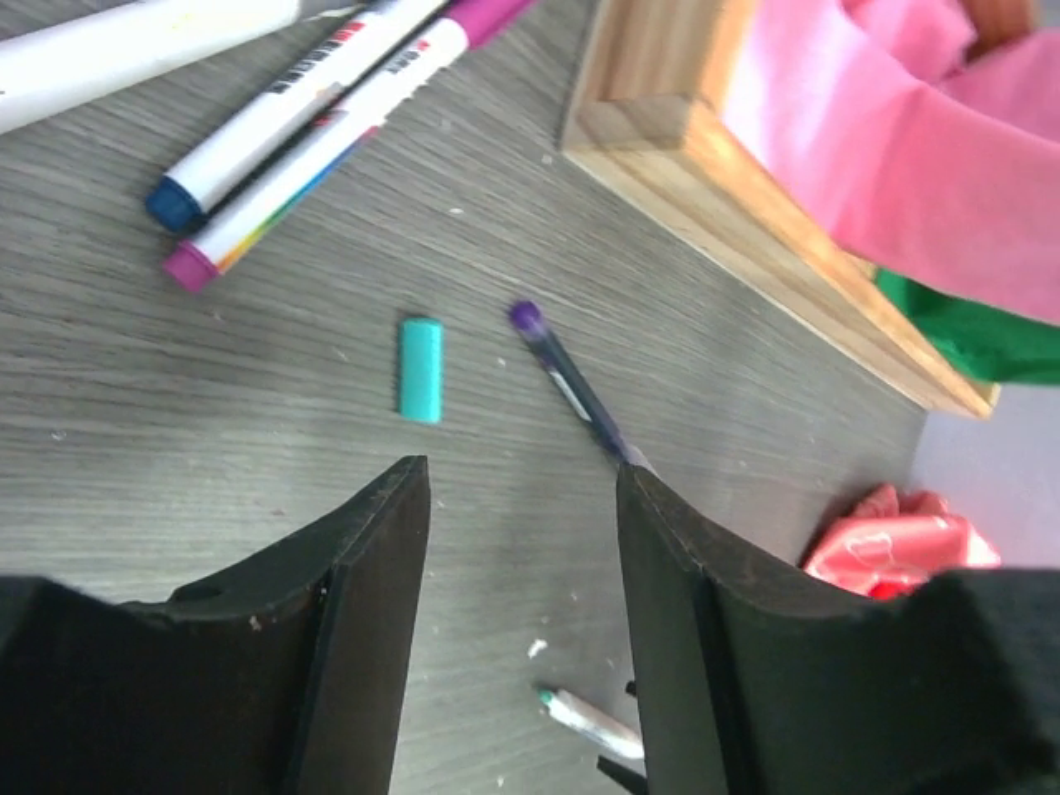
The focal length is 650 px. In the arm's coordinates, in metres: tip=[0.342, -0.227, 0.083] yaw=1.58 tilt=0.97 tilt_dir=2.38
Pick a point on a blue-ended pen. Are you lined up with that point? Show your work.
Blue-ended pen: at (282, 116)
Going straight down, the gripper lands at: (366, 417)
Offset right in the picture ≈ -0.025 m
Offset up in the picture ≈ 0.079 m
Picture right, in the arm's axes = (cos(yaw), sin(yaw)) = (cos(1.58), sin(1.58)) = (-0.009, 1.000)
Picture up, in the arm's axes = (-sin(yaw), cos(yaw)) = (-1.000, -0.009)
Move = offset right * picture right + offset up * picture up = -0.025 * (-0.009, 1.000) + 0.079 * (-1.000, -0.009) = (-0.079, -0.026) m
New position = tip + move = (0.342, -0.227) + (-0.079, -0.026) = (0.263, -0.253) m
Distance to move = sqrt((-0.079)^2 + (-0.026)^2) = 0.083 m
Lined up (within 0.02 m)? 0.083 >= 0.02, so no
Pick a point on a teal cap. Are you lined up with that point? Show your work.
Teal cap: at (421, 366)
Going straight down, the gripper lands at: (366, 417)
Offset right in the picture ≈ 0.013 m
Offset up in the picture ≈ 0.015 m
Picture right, in the arm's axes = (cos(yaw), sin(yaw)) = (cos(1.58), sin(1.58)) = (-0.009, 1.000)
Picture up, in the arm's axes = (-sin(yaw), cos(yaw)) = (-1.000, -0.009)
Move = offset right * picture right + offset up * picture up = 0.013 * (-0.009, 1.000) + 0.015 * (-1.000, -0.009) = (-0.015, 0.013) m
New position = tip + move = (0.342, -0.227) + (-0.015, 0.013) = (0.327, -0.214) m
Distance to move = sqrt((-0.015)^2 + 0.013^2) = 0.01985 m
Lined up (within 0.02 m)? 0.01985 < 0.02, so yes
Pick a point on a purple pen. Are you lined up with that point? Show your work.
Purple pen: at (568, 380)
Going straight down, the gripper lands at: (366, 417)
Offset right in the picture ≈ 0.080 m
Offset up in the picture ≈ 0.000 m
Picture right, in the arm's axes = (cos(yaw), sin(yaw)) = (cos(1.58), sin(1.58)) = (-0.009, 1.000)
Picture up, in the arm's axes = (-sin(yaw), cos(yaw)) = (-1.000, -0.009)
Move = offset right * picture right + offset up * picture up = 0.080 * (-0.009, 1.000) + 0.000 * (-1.000, -0.009) = (-0.001, 0.080) m
New position = tip + move = (0.342, -0.227) + (-0.001, 0.080) = (0.341, -0.147) m
Distance to move = sqrt((-0.001)^2 + 0.080^2) = 0.080 m
Lined up (within 0.02 m)? 0.080 >= 0.02, so no
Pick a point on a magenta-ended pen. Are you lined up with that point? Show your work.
Magenta-ended pen: at (315, 168)
Going straight down, the gripper lands at: (366, 417)
Offset right in the picture ≈ -0.018 m
Offset up in the picture ≈ 0.068 m
Picture right, in the arm's axes = (cos(yaw), sin(yaw)) = (cos(1.58), sin(1.58)) = (-0.009, 1.000)
Picture up, in the arm's axes = (-sin(yaw), cos(yaw)) = (-1.000, -0.009)
Move = offset right * picture right + offset up * picture up = -0.018 * (-0.009, 1.000) + 0.068 * (-1.000, -0.009) = (-0.068, -0.019) m
New position = tip + move = (0.342, -0.227) + (-0.068, -0.019) = (0.274, -0.246) m
Distance to move = sqrt((-0.068)^2 + (-0.019)^2) = 0.071 m
Lined up (within 0.02 m)? 0.071 >= 0.02, so no
